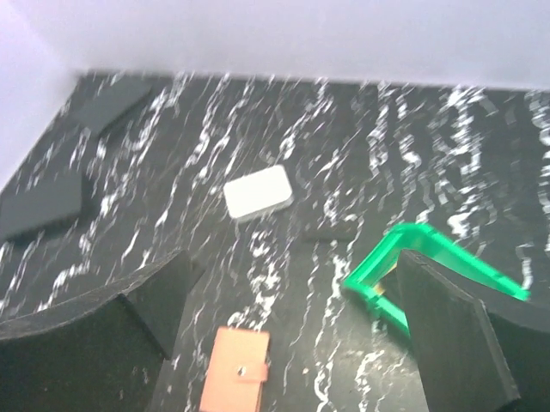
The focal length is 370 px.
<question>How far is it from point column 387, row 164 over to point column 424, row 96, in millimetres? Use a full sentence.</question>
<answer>From point column 387, row 164 to point column 424, row 96 it is 169 millimetres.</answer>
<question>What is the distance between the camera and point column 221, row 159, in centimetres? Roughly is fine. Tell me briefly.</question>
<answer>The depth of point column 221, row 159 is 70 centimetres.</answer>
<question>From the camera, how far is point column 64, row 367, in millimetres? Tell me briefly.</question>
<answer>Point column 64, row 367 is at a depth of 71 millimetres.</answer>
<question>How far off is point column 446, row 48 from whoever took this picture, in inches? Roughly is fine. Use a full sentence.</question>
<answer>Looking through the camera, point column 446, row 48 is about 24 inches away.</answer>
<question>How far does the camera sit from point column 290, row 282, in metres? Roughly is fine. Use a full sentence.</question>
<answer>Seen from the camera, point column 290, row 282 lies at a depth of 0.55 metres.</answer>
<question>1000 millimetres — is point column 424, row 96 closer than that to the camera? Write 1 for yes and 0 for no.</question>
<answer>1</answer>
